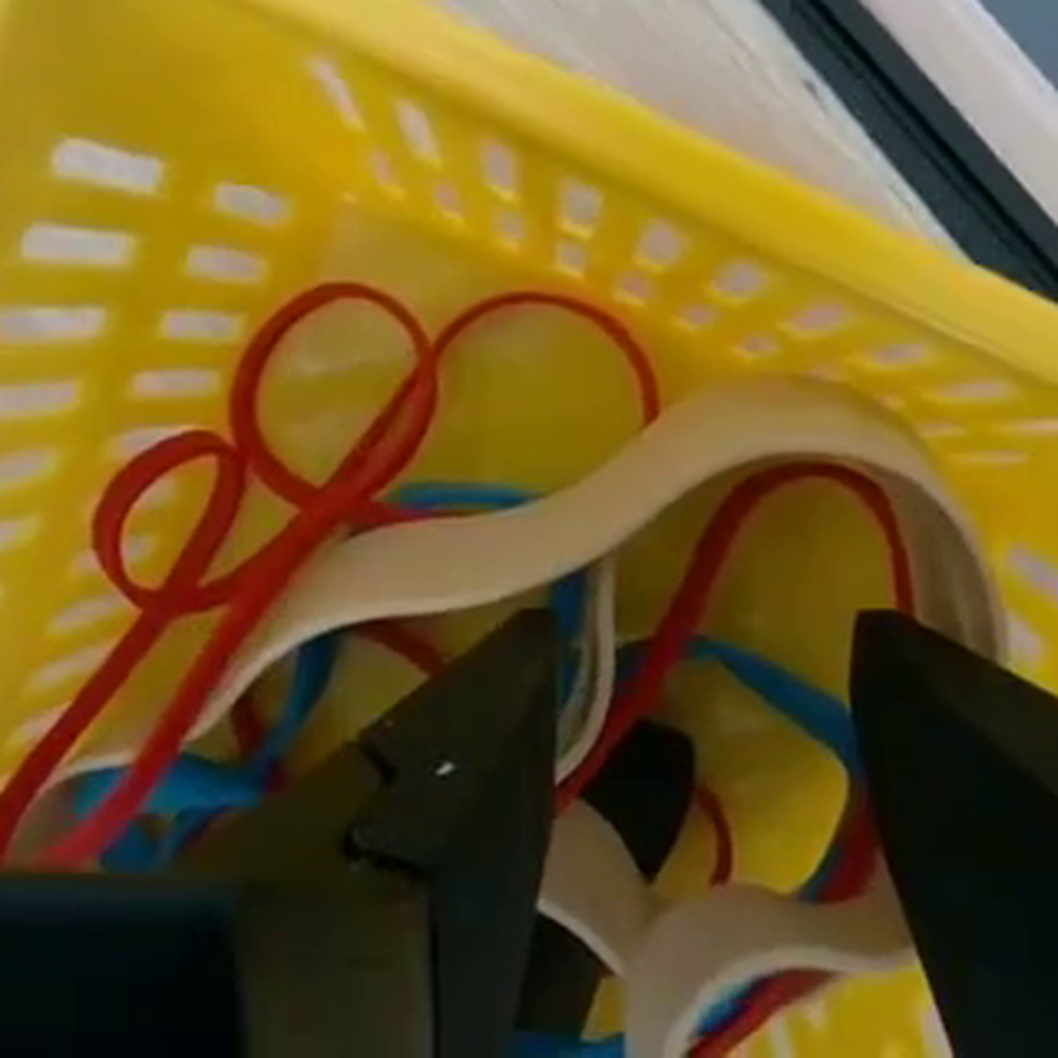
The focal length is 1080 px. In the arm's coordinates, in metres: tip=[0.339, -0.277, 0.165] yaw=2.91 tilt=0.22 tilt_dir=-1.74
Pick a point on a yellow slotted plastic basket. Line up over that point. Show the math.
Yellow slotted plastic basket: at (100, 51)
Going straight down, the gripper lands at: (695, 593)
Error right in the picture ≈ -0.058 m
Error up in the picture ≈ 0.058 m
Picture right, in the arm's axes = (cos(yaw), sin(yaw)) = (cos(2.91), sin(2.91)) = (-0.973, 0.230)
Picture up, in the arm's axes = (-sin(yaw), cos(yaw)) = (-0.230, -0.973)
Move = error right * picture right + error up * picture up = -0.058 * (-0.973, 0.230) + 0.058 * (-0.230, -0.973) = (0.043, -0.070) m
New position = tip + move = (0.339, -0.277) + (0.043, -0.070) = (0.382, -0.347) m
Distance to move = sqrt(0.043^2 + (-0.070)^2) = 0.082 m
Lined up before moving (within 0.02 m)? 0.082 >= 0.02, so no
